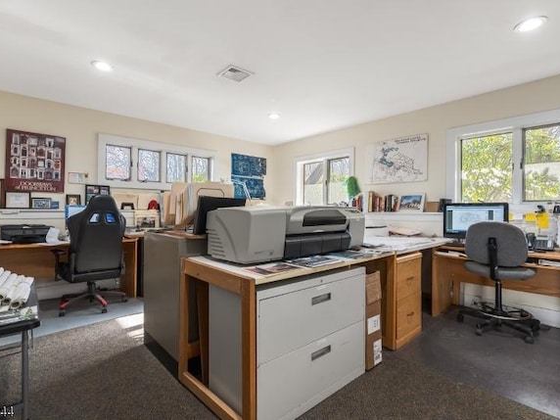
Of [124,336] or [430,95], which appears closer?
[124,336]

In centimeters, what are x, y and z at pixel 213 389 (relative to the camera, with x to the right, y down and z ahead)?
(-35, 96, 155)

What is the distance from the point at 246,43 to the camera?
7.38ft

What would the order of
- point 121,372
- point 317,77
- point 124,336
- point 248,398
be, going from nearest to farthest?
1. point 248,398
2. point 121,372
3. point 124,336
4. point 317,77

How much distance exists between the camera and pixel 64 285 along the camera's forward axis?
139 inches

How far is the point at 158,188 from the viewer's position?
4311 millimetres

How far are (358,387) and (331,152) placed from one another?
3.54 metres

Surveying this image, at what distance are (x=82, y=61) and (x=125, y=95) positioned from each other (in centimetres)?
76

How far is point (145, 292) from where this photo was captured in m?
2.24

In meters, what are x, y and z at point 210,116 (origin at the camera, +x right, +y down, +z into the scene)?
(-0.97, -1.28, 4.01)

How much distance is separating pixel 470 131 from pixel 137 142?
13.7ft

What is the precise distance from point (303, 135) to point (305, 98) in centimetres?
161

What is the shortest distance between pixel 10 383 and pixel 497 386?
114 inches

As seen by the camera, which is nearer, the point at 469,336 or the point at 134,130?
the point at 469,336

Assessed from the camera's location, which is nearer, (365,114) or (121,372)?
(121,372)

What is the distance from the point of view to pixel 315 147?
4.92 metres

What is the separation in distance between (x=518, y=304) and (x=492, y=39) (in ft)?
8.07

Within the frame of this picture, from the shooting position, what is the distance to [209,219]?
1.70 meters

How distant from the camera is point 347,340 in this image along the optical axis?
1.73m

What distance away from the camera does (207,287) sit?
1.80 m

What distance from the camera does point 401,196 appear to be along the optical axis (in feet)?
12.6

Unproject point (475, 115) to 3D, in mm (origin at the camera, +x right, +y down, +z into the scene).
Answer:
(2138, -1040, 3244)

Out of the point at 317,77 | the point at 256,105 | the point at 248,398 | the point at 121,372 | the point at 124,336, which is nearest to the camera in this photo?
the point at 248,398
